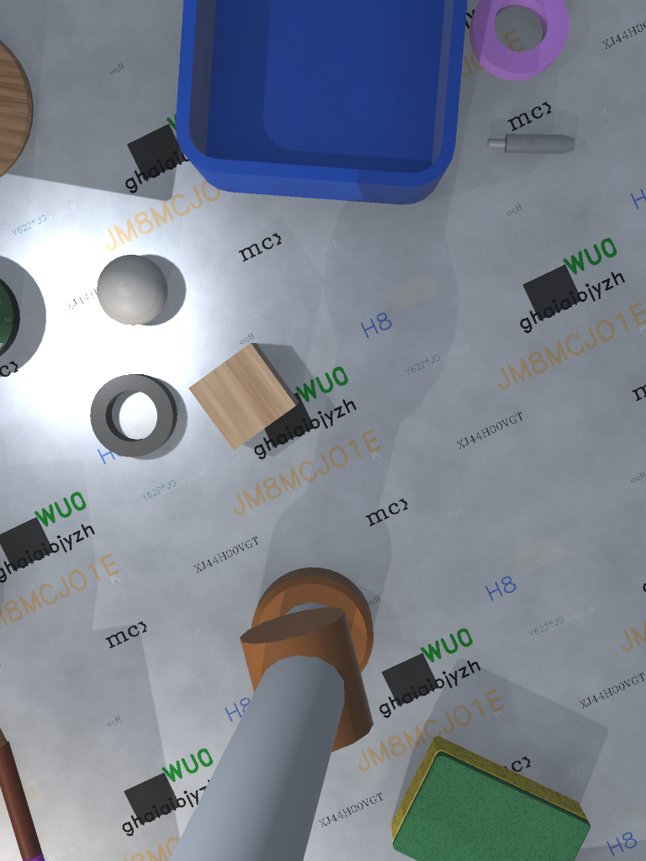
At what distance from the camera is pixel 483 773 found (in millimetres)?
707

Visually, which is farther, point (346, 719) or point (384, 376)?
point (384, 376)

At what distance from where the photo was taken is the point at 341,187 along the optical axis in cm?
65.6

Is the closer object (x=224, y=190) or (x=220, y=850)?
(x=220, y=850)

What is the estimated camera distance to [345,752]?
743mm

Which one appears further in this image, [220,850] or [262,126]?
[262,126]

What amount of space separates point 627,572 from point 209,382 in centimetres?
29.0

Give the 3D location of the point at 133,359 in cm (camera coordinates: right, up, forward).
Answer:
(-12.0, 4.5, 72.7)

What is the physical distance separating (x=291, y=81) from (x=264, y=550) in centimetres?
29.2

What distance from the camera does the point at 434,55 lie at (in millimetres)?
706

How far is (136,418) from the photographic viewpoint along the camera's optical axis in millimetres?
729

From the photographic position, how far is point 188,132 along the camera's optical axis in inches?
24.97

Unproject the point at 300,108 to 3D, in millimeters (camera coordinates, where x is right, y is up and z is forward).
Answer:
(-14, 198, 710)

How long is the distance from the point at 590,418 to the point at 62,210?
355 millimetres

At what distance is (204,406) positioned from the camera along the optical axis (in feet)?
2.238

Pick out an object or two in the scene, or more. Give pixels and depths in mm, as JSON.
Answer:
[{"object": "sponge", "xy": [483, 812], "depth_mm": 708}]

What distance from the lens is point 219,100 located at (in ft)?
2.332

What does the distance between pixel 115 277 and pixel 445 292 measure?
0.665 ft
